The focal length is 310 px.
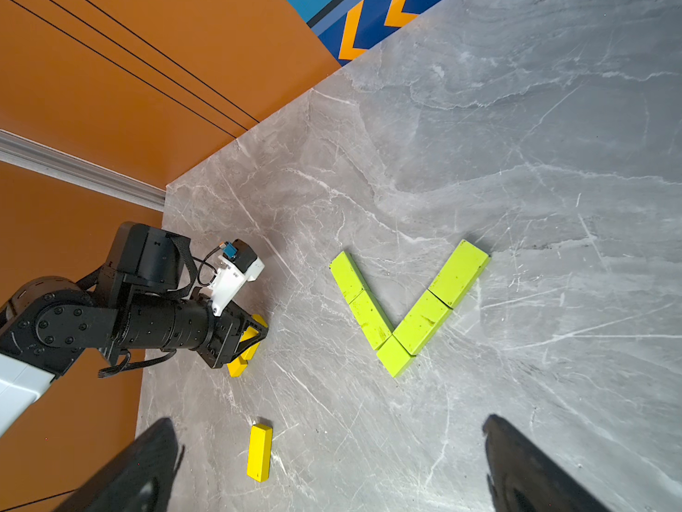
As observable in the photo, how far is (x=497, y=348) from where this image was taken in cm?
29.6

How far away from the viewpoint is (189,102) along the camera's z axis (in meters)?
0.575

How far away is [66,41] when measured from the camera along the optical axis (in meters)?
0.450

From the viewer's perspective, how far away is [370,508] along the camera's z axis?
0.336 m

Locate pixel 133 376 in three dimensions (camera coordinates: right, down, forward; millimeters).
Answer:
(-484, 262, 706)

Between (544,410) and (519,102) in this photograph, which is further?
(519,102)

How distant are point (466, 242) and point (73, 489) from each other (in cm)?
83.8

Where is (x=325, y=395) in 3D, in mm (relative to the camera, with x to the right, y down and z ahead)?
(-21, 168, 399)

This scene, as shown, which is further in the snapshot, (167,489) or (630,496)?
(630,496)

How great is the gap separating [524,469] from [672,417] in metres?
0.247

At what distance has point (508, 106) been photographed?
33.9 cm

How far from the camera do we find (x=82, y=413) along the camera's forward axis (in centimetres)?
62.4

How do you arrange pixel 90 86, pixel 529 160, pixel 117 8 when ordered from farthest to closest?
1. pixel 90 86
2. pixel 117 8
3. pixel 529 160

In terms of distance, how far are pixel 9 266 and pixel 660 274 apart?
953 millimetres

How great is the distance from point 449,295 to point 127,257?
335 millimetres

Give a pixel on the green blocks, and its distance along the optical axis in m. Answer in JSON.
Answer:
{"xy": [422, 323], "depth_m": 0.328}

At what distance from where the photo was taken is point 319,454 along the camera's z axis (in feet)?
1.267

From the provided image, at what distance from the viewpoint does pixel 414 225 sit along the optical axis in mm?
374
